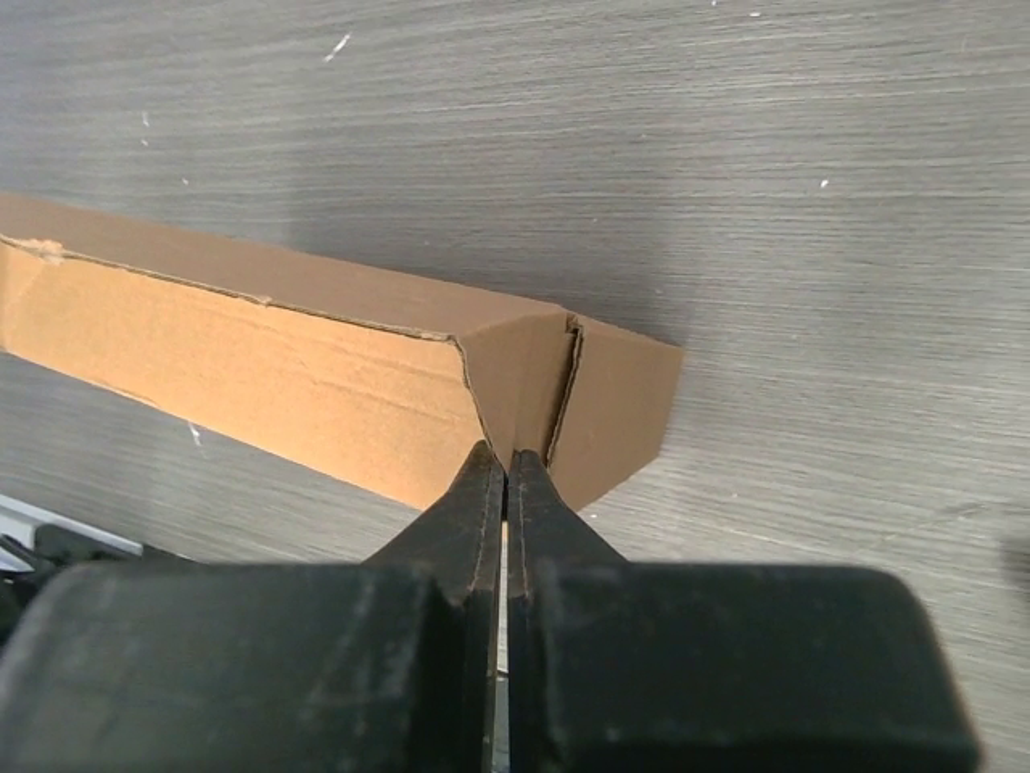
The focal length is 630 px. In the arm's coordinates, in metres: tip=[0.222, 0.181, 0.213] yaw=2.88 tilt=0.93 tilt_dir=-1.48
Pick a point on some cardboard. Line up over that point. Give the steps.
Cardboard: pixel (366, 374)
Going straight down, the gripper lands at: (580, 441)
Offset right in the picture ≈ -0.048 m
Offset up in the picture ≈ 0.020 m
Picture right, in the arm's axes = (cos(yaw), sin(yaw)) = (cos(2.88), sin(2.88)) = (-0.966, 0.259)
Picture up, in the arm's axes = (-sin(yaw), cos(yaw)) = (-0.259, -0.966)
Move = offset right × picture right + offset up × picture up = -0.048 × (-0.966, 0.259) + 0.020 × (-0.259, -0.966) = (0.041, -0.032) m
Target = tip + move = (0.222, 0.181) + (0.041, -0.032) = (0.263, 0.149) m
Distance to move = √(0.041² + (-0.032)²) = 0.052 m
Lined up before moving (within 0.02 m)? 0.052 ≥ 0.02, so no
